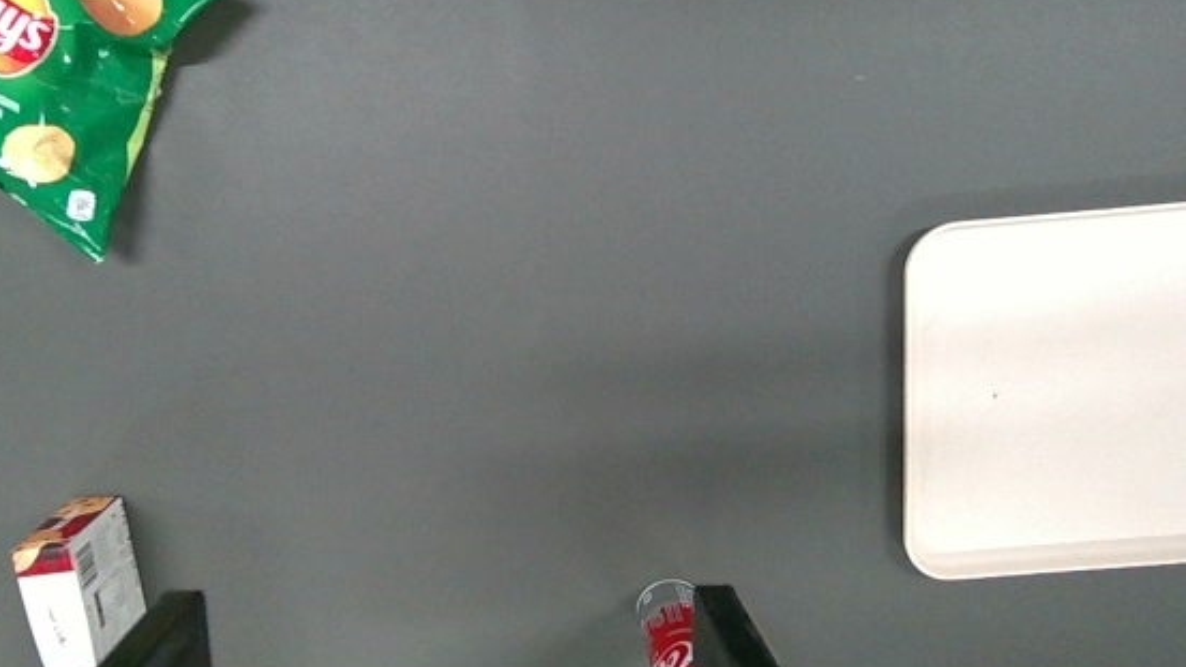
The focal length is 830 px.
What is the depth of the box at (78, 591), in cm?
59.1
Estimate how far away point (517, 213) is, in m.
0.58
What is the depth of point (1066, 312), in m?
0.58
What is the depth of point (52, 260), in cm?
59.2
